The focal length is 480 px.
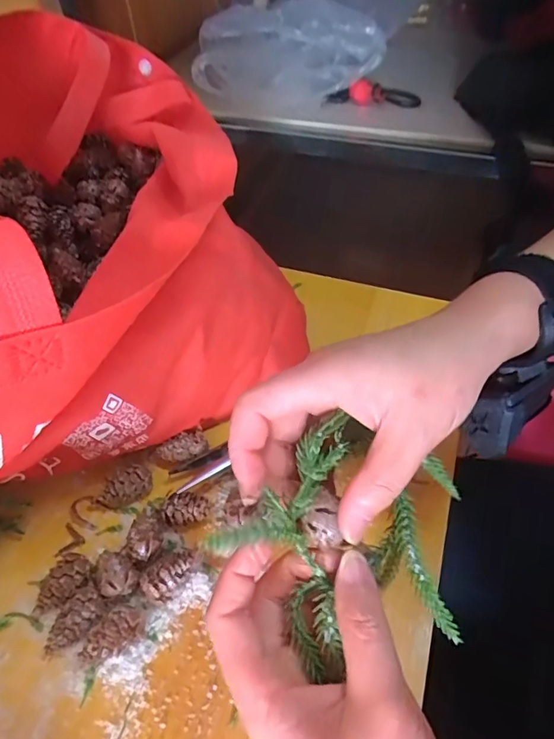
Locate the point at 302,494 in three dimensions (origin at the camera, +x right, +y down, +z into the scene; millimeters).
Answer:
(11, 53, 200)

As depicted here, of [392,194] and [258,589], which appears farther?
[392,194]

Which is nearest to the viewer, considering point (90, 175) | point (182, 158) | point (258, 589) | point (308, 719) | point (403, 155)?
point (308, 719)

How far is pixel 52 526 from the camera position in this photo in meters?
0.32

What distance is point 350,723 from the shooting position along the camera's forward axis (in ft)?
0.54

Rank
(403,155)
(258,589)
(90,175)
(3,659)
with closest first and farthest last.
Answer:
1. (258,589)
2. (3,659)
3. (90,175)
4. (403,155)

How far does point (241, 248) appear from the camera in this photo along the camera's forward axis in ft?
1.20

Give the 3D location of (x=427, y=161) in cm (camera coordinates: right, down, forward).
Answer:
(18.1, -25.0, 57.3)

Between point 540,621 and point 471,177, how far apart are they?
1.575 feet

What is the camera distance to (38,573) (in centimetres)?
30.4

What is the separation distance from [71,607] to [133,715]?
0.215 feet

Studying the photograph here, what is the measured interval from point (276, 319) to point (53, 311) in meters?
0.20

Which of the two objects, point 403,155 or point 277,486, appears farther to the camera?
point 403,155

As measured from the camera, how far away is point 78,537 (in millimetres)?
315

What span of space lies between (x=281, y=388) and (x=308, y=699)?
0.378 ft

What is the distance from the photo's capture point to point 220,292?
334mm

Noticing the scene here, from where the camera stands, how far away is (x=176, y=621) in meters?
0.28

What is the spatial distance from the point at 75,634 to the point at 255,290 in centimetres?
24.8

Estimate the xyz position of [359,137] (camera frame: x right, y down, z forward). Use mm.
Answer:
(104, -294, 605)

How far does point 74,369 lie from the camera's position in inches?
8.31

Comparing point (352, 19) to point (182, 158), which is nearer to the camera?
point (182, 158)

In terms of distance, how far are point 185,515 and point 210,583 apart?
0.04 metres

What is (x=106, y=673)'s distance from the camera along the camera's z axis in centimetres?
26.4
